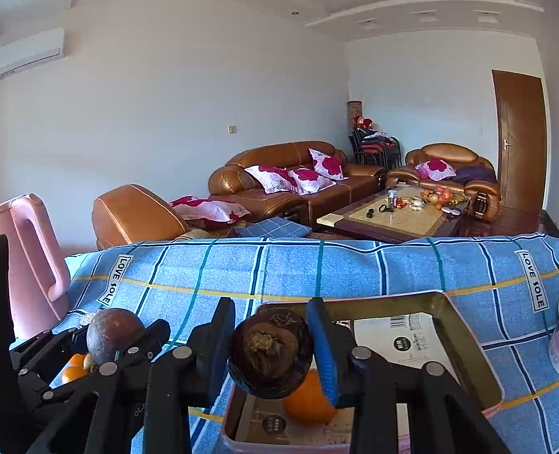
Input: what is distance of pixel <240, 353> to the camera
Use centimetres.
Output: 9.2 cm
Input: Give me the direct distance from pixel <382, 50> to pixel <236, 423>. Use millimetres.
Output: 4836 mm
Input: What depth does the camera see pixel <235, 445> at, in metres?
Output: 0.107 m
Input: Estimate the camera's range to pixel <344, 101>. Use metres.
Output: 3.895 m
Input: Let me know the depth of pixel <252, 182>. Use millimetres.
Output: 2349 mm
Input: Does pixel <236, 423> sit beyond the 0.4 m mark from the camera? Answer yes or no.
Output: no
